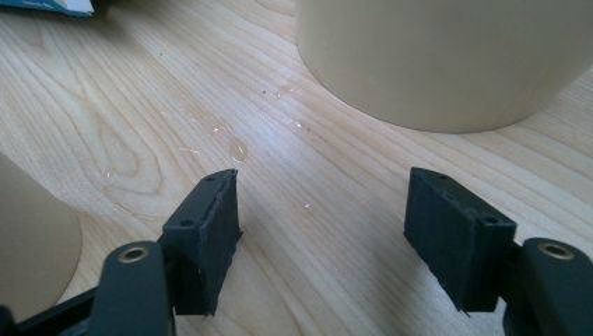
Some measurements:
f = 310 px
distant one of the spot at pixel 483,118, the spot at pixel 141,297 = spot at pixel 483,118
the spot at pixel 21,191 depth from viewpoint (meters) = 0.082
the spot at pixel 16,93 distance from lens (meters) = 0.141
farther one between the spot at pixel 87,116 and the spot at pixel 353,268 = spot at pixel 87,116
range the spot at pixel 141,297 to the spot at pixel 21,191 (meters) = 0.061
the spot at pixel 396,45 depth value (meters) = 0.102
